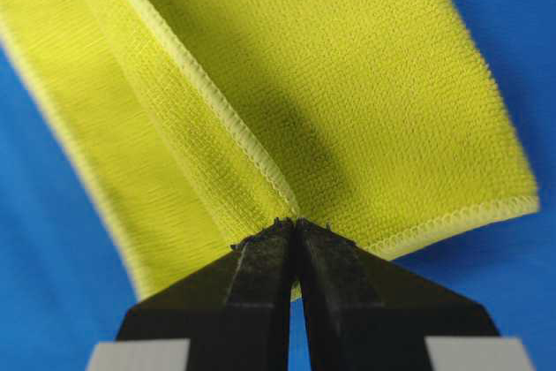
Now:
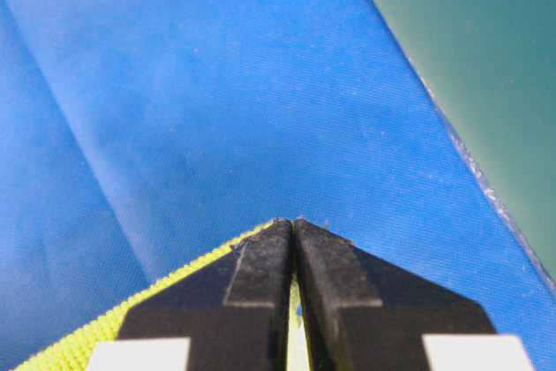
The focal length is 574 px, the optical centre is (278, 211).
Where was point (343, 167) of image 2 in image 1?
out of view
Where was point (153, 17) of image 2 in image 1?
out of view
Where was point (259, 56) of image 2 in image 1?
out of view
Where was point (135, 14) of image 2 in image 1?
out of view
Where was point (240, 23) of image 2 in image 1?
out of view
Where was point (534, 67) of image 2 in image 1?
out of view
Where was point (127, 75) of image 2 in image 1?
out of view
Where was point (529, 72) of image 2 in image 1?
out of view
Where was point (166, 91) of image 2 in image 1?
out of view
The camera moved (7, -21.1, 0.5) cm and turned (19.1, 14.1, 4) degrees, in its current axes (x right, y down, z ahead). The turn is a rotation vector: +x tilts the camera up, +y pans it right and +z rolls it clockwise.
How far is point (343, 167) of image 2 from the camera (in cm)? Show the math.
In image 1: out of view, so can't triangulate
Depth by eye ≈ 28.6 cm
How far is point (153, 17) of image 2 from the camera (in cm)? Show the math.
In image 1: out of view, so can't triangulate
Depth by eye ≈ 29.9 cm
